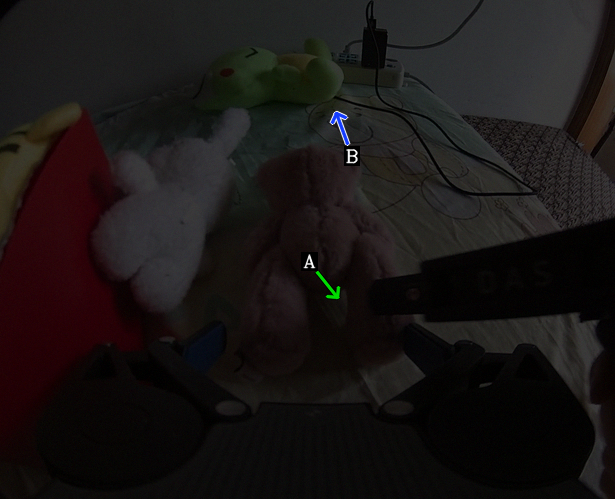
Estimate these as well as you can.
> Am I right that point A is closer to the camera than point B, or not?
yes
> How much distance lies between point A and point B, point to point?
~25.5cm
